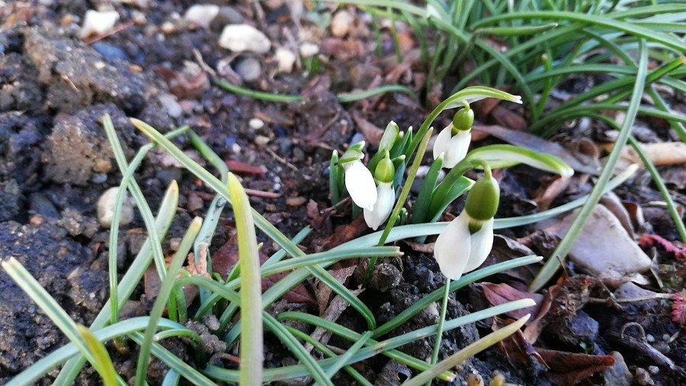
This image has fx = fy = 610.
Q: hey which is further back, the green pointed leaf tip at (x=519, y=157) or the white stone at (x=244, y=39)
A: the white stone
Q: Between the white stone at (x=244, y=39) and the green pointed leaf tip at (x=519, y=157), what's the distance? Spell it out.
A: twenty-two centimetres
